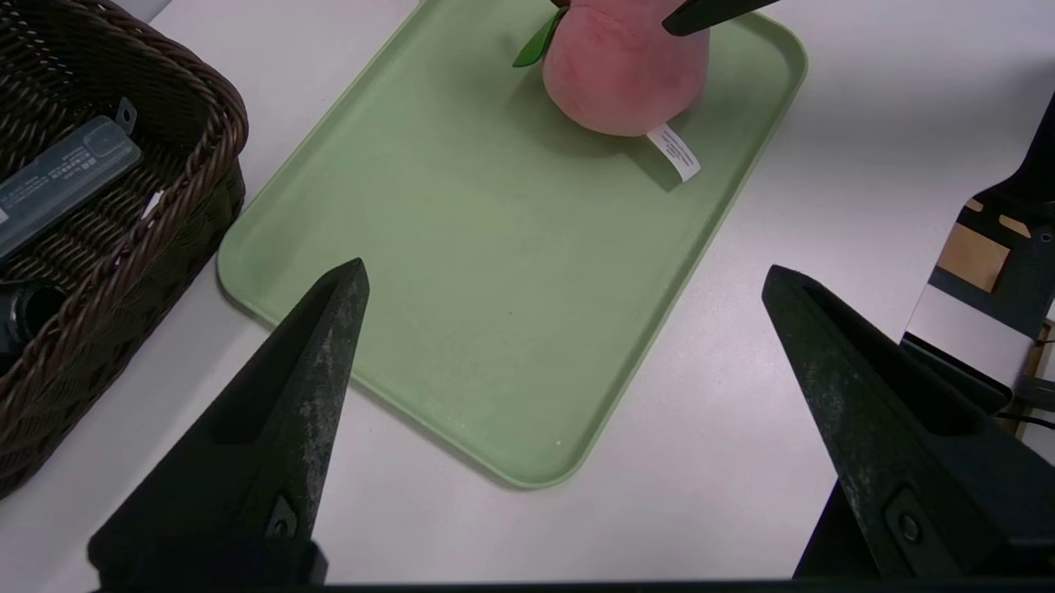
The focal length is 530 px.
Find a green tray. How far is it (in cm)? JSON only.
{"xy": [525, 227], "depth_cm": 36.0}
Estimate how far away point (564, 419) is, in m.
0.329
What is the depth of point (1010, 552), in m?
0.062
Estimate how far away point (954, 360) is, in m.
0.447
